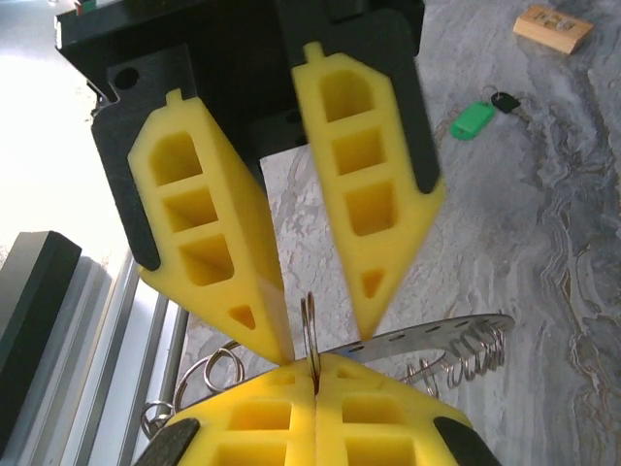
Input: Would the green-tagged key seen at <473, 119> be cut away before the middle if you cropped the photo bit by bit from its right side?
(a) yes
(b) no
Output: (a)
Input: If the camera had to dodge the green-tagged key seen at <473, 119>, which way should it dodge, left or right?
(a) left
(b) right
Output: (a)
